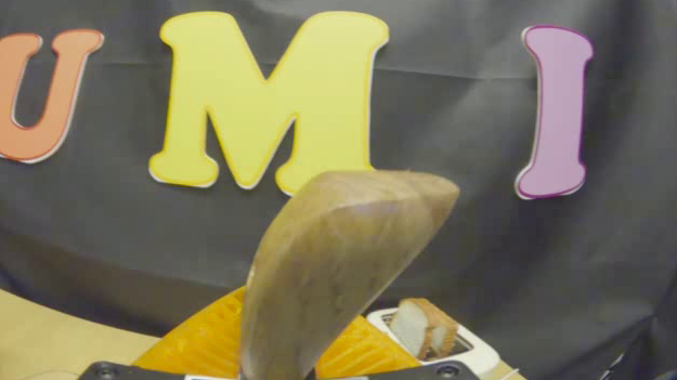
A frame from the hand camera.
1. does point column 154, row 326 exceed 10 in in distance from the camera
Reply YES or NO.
YES
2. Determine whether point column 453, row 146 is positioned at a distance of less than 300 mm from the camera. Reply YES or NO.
NO
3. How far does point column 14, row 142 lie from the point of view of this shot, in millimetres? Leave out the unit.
458
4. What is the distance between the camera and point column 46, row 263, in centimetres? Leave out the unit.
50.5
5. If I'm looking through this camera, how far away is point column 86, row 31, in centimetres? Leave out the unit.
46.6
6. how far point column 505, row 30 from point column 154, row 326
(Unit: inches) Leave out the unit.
32.6
